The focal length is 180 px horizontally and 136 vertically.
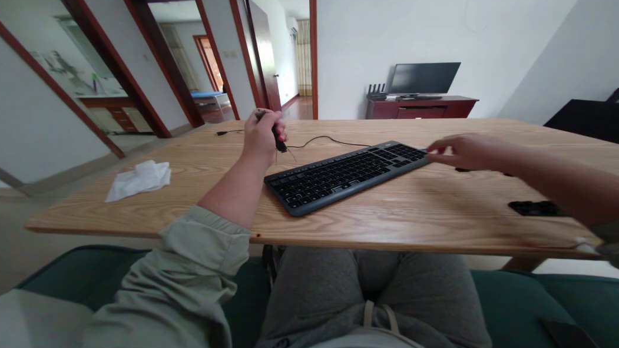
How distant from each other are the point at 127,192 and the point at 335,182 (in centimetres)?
43.6

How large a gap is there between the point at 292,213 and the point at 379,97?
2.466 meters

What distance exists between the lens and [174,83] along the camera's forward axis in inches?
92.12

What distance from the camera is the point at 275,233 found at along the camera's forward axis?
286 mm

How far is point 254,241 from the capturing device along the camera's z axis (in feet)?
0.916

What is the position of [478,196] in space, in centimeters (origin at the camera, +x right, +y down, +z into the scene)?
(31.7, 5.6, 34.6)

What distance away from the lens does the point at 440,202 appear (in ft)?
1.096

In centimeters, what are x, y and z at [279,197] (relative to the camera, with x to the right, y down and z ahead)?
(-5.5, 5.6, 33.8)

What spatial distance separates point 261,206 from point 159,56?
10.413 feet

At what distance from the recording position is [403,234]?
276mm

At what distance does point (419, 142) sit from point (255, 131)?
544 mm

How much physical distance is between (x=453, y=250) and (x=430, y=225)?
0.147 ft

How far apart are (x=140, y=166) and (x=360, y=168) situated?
21.69 inches

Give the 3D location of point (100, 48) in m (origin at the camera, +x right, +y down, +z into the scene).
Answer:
(-2.002, -1.584, 1.622)

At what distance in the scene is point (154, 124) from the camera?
99.47 inches

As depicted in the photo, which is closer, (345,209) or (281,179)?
(345,209)

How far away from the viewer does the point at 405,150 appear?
491 millimetres

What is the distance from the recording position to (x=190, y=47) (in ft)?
14.326

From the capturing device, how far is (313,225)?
29.6cm
